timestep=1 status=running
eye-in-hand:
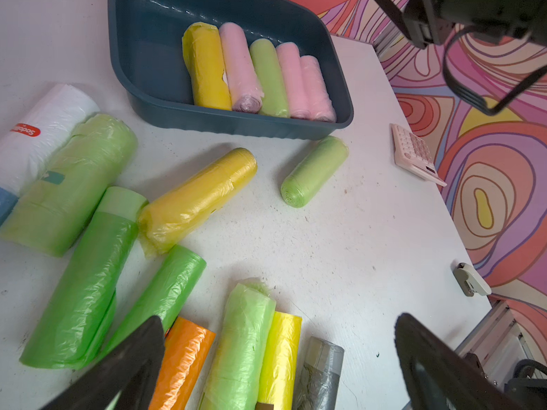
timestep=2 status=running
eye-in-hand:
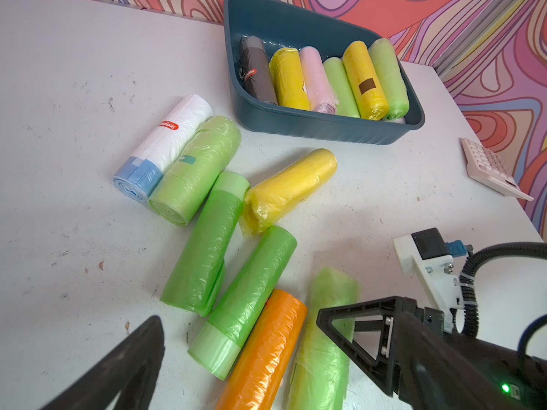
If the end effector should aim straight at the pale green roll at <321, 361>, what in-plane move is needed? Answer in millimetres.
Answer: Right: 43mm, down: 148mm
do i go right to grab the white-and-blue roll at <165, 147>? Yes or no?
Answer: No
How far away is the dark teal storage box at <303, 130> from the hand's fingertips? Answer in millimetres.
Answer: 307mm
